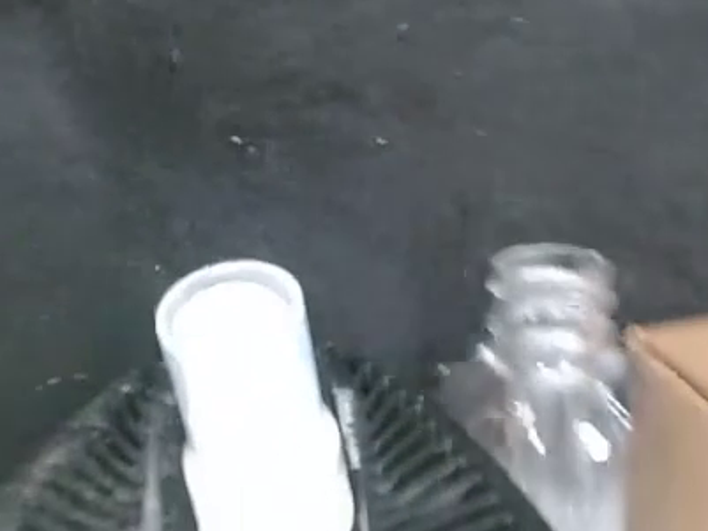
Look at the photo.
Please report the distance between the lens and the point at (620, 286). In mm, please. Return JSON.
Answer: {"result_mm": 156}
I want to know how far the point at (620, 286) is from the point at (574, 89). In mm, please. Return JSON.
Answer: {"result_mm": 39}
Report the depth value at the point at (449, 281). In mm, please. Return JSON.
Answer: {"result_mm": 152}
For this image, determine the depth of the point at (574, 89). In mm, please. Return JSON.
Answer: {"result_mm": 145}
